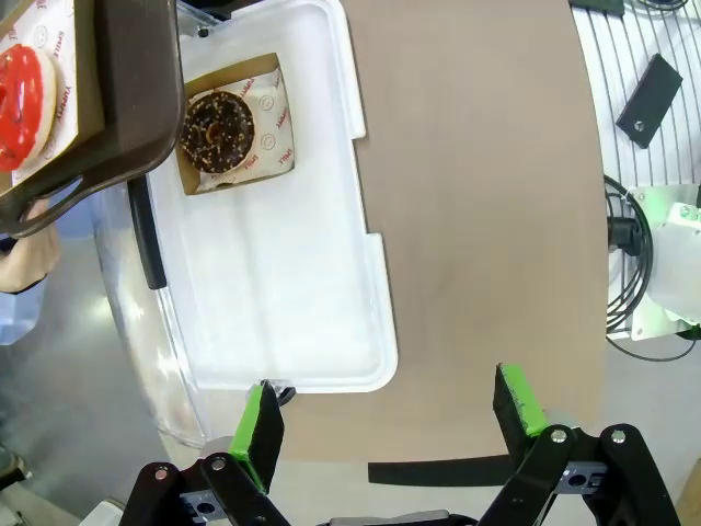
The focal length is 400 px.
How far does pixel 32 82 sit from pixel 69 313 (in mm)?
2189

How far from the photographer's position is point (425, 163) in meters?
0.40

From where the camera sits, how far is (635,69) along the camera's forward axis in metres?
0.43

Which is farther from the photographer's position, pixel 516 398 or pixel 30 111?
pixel 30 111

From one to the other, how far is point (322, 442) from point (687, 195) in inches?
25.67

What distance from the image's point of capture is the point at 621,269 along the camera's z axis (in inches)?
19.03

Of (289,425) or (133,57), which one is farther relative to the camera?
(289,425)

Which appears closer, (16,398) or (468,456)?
(468,456)

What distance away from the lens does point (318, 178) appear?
1.370 ft

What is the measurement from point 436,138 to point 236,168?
21.7cm

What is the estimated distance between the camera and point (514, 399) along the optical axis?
0.367 ft

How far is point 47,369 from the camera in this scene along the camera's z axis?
204.6 centimetres

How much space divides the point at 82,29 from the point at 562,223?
45.6 centimetres

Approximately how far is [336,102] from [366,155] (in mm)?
65

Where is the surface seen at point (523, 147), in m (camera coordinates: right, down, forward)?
(0.180, -0.126, 0.374)

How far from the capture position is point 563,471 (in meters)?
0.08

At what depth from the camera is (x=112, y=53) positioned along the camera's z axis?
180 mm

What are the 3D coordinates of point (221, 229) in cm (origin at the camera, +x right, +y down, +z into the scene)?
(-15.3, -4.6, 45.8)

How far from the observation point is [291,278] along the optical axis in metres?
0.45

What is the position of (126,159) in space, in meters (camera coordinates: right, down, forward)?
(-0.123, -0.060, 0.190)

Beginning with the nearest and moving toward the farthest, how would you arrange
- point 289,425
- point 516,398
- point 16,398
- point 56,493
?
point 516,398, point 289,425, point 16,398, point 56,493

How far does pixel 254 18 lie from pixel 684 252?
603 mm

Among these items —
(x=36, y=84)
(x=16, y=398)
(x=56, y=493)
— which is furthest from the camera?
(x=56, y=493)
